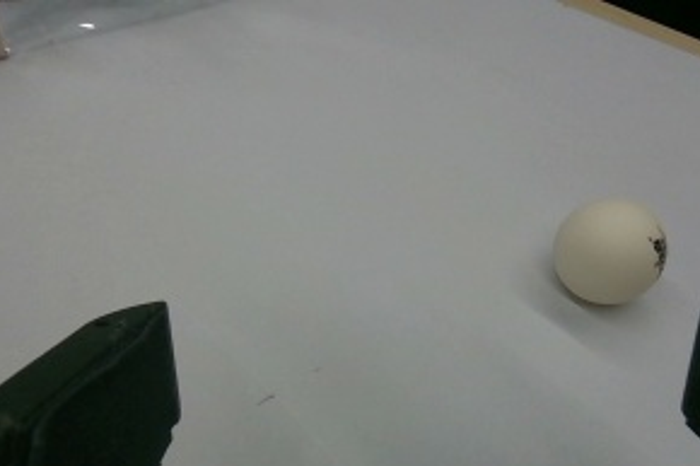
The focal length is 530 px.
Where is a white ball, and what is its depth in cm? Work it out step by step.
Pixel: (611, 237)
Edges: (610, 201), (610, 303)
Size in pixels = 303 - 201 = 102 px
Physical size ~ 3.6 cm
Depth = focal length * physical size / size in pixels = 530 * 3.6 / 102 = 18.7 cm
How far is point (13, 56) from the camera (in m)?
0.29
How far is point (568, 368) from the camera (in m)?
0.18
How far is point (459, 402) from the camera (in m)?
0.17
